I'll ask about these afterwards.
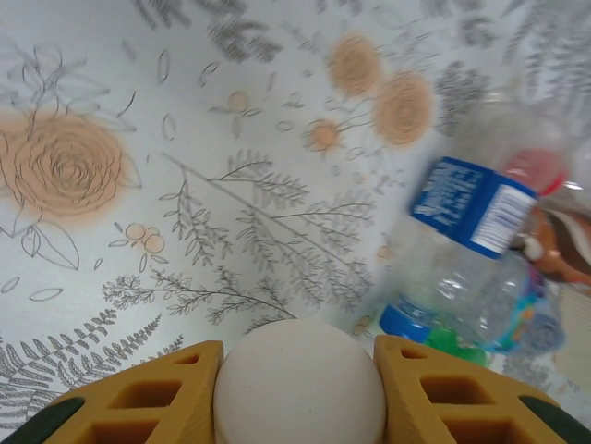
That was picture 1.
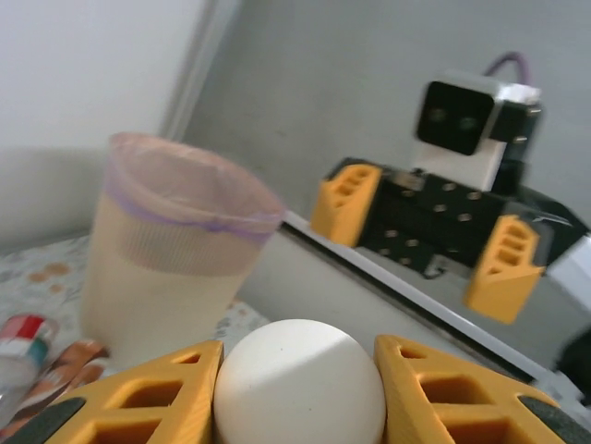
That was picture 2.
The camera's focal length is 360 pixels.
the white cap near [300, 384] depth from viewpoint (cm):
8
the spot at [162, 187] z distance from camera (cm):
65
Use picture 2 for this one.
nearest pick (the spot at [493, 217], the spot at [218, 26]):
spot at [493, 217]
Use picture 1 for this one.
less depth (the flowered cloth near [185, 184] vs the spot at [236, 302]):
flowered cloth near [185, 184]
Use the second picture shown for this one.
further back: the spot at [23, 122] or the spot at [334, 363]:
spot at [23, 122]
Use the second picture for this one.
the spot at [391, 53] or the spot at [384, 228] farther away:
spot at [391, 53]
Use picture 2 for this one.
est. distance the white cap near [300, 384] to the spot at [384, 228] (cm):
20
